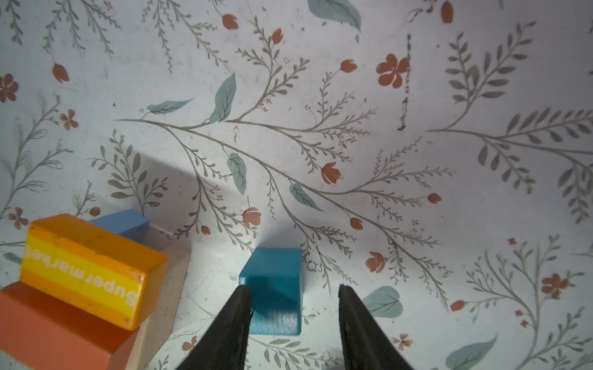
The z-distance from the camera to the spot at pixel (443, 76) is 10.9 cm.
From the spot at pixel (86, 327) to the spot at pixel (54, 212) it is 8.8 cm.
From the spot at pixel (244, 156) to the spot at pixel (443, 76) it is 11.6 cm.
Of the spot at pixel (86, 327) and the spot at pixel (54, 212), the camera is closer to the spot at pixel (86, 327).
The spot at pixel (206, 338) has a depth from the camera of 6.3 cm.
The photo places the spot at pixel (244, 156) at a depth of 12.2 cm.
